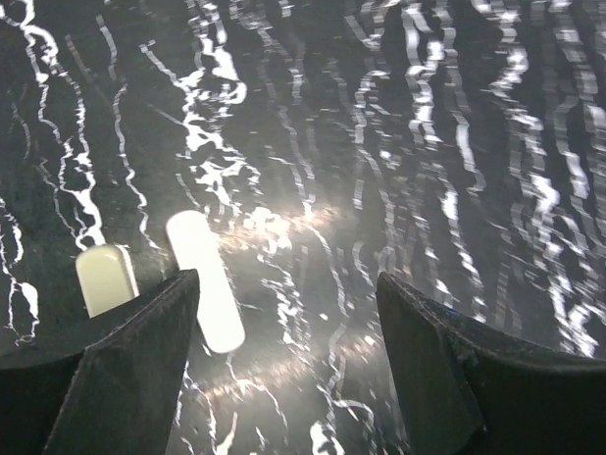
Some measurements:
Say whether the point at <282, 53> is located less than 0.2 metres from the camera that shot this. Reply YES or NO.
NO
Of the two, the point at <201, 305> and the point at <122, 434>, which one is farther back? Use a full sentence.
Comparing the point at <201, 305> with the point at <122, 434>, the object at greater depth is the point at <201, 305>.
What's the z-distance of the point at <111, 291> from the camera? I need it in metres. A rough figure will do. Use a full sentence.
The distance from the camera to the point at <111, 291> is 0.24 metres.
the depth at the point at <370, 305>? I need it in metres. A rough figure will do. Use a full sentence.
The camera sees the point at <370, 305> at a depth of 0.35 metres.
